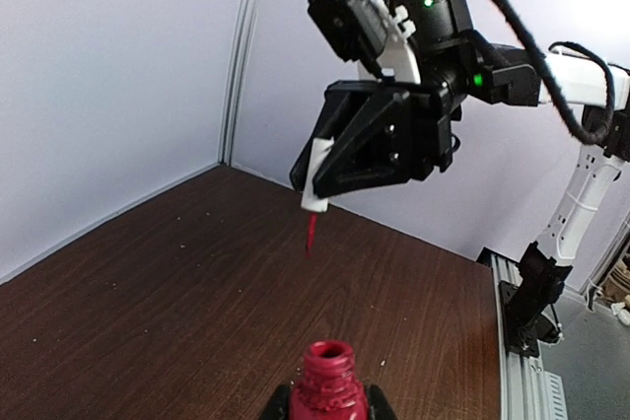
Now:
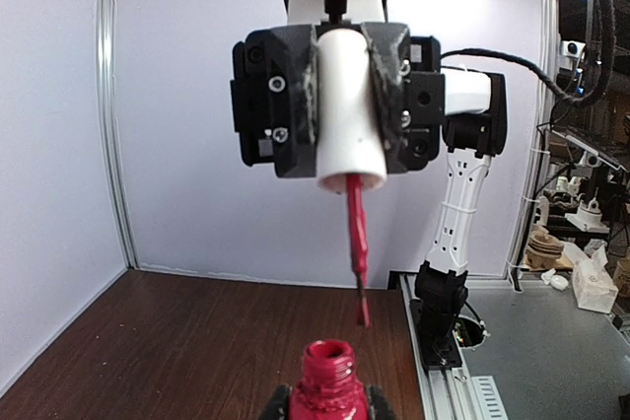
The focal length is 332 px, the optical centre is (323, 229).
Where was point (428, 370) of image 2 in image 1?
[509, 351]
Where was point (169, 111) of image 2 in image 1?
hidden
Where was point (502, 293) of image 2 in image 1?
[577, 306]
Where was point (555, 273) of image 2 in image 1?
[624, 308]
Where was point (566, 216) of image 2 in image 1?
out of view
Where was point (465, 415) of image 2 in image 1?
[535, 404]
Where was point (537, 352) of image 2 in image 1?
[599, 371]
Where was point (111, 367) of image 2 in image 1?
[190, 252]
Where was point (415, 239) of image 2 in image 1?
[518, 224]
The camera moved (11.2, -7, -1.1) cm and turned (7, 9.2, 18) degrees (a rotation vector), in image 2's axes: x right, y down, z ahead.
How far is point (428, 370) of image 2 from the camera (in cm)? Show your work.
Match in image 1: (509, 351)
Lens distortion: too large to triangulate
Estimated depth ≈ 50.2 cm
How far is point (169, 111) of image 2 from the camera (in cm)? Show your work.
Match in image 1: hidden, so can't triangulate
Estimated depth ≈ 68.9 cm
